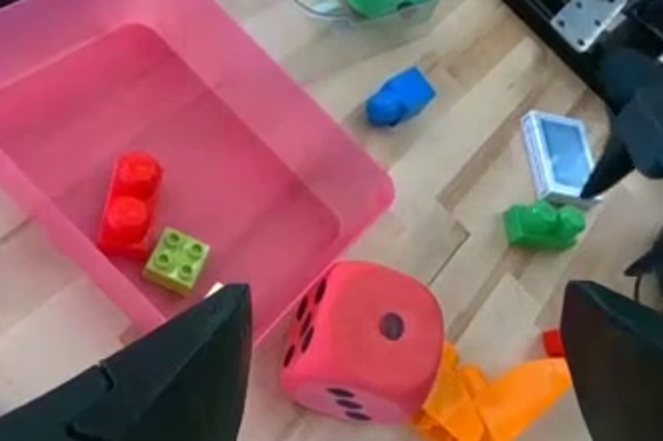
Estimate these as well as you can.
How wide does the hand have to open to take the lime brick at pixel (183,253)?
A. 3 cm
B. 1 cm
A
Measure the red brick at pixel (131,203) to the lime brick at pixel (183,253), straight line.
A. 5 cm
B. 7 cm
A
